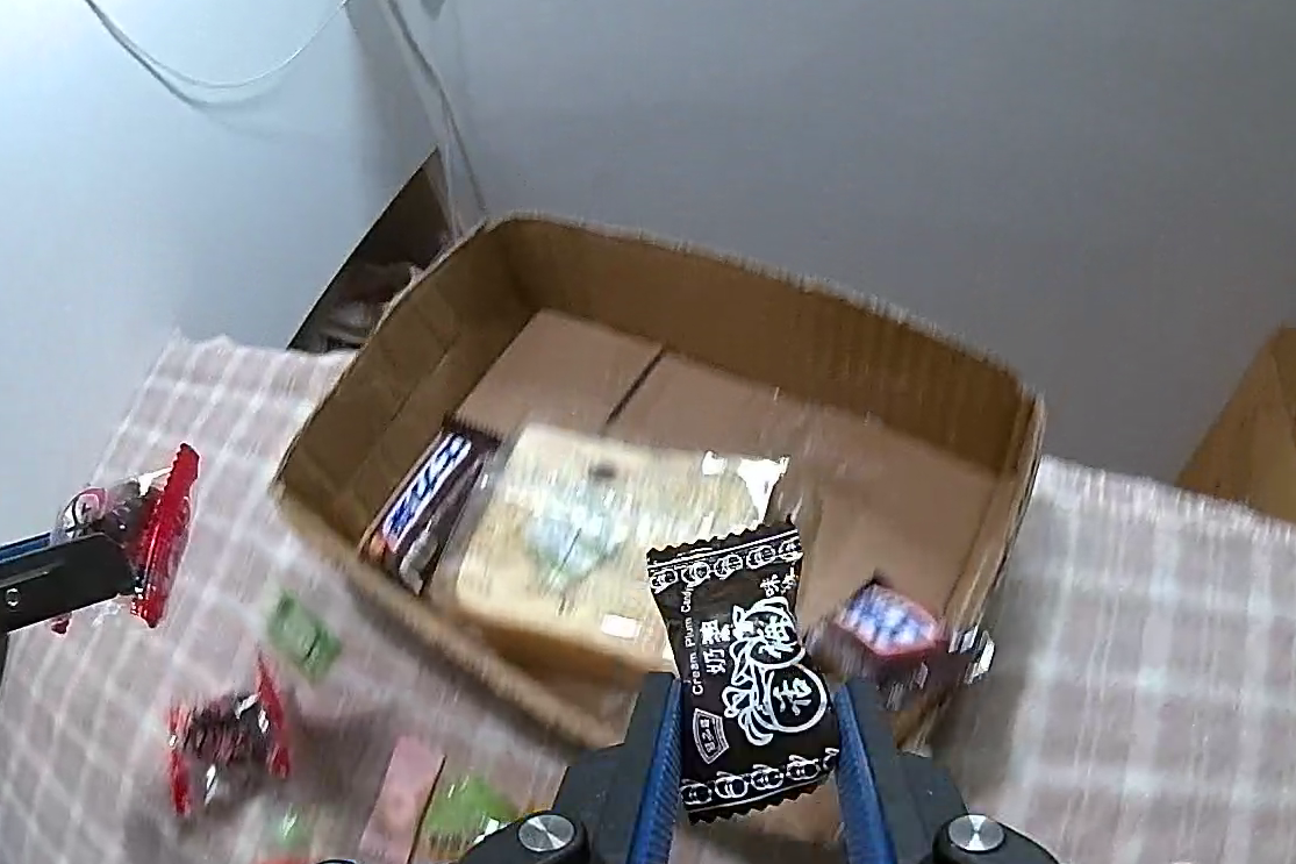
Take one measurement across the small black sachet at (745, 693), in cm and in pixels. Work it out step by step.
Real size ≈ 4.8 cm
Edges: (716, 538), (767, 807)
Size in pixels = √((767 - 716)² + (807 - 538)²) = 274 px
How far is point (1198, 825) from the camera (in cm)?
20.7
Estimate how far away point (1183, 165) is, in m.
0.504
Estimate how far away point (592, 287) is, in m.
0.314
